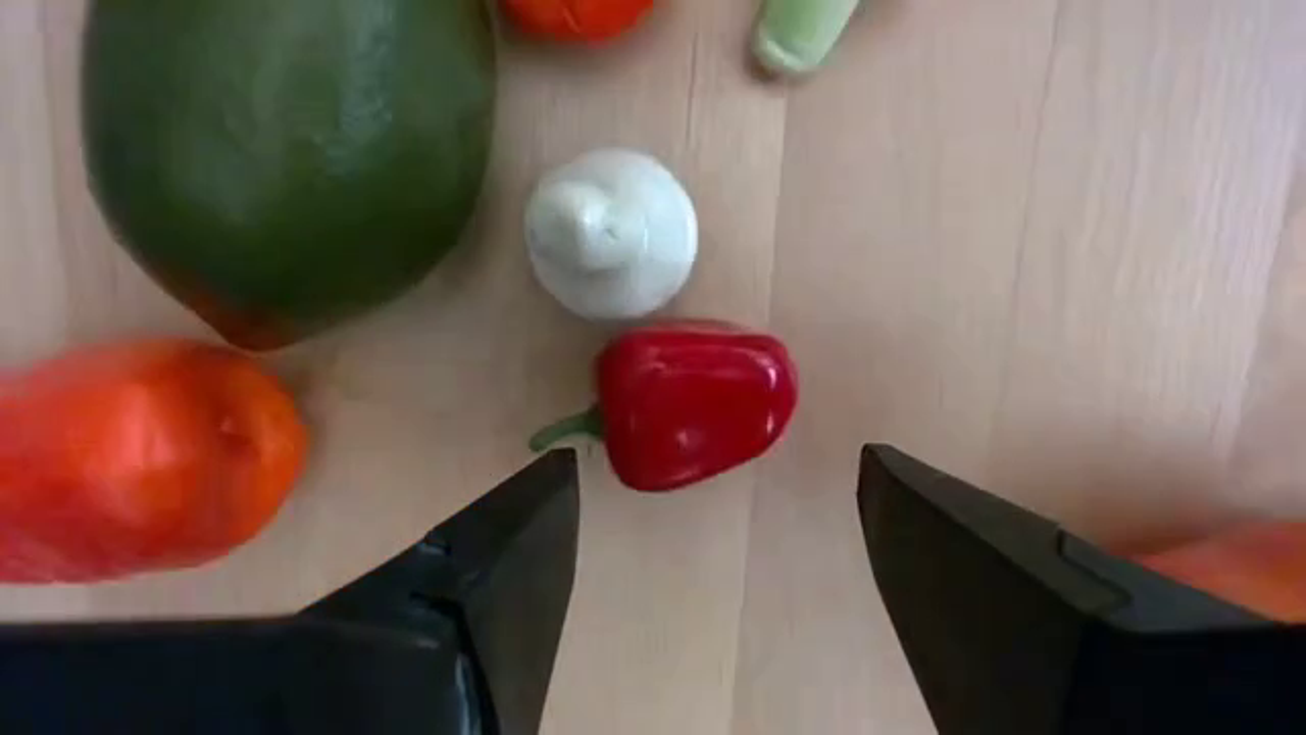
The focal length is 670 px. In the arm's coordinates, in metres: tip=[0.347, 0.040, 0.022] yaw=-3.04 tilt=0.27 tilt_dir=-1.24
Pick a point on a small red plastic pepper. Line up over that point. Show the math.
Small red plastic pepper: pixel (694, 401)
Where the gripper would land: (713, 478)
Gap right in the image ~ -0.003 m
Gap up in the image ~ 0.013 m
Image right, in the arm's axes = (cos(yaw), sin(yaw)) = (cos(-3.04), sin(-3.04)) = (-0.995, -0.101)
Image up, in the arm's axes = (-sin(yaw), cos(yaw)) = (0.101, -0.995)
Move = gap right * image right + gap up * image up = -0.003 * (-0.995, -0.101) + 0.013 * (0.101, -0.995) = (0.004, -0.013) m
Target = tip + move = (0.347, 0.040) + (0.004, -0.013) = (0.351, 0.027) m
Length of the move = sqrt(0.004**2 + (-0.013)**2) = 0.014 m
Lined up to begin with (within 0.02 m)? 0.014 < 0.02, so yes
